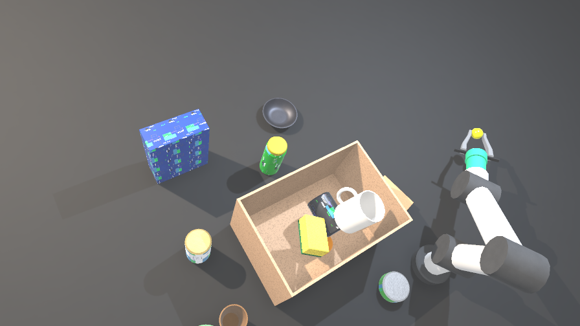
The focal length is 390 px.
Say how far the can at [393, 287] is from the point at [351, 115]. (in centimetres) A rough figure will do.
60

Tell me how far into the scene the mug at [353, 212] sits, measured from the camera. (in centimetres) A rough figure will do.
99

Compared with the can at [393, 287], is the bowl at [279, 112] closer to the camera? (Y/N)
N.

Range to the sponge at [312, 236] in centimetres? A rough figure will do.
101

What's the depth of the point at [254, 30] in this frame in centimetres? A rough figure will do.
146

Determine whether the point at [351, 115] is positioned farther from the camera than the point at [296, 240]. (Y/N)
Y.

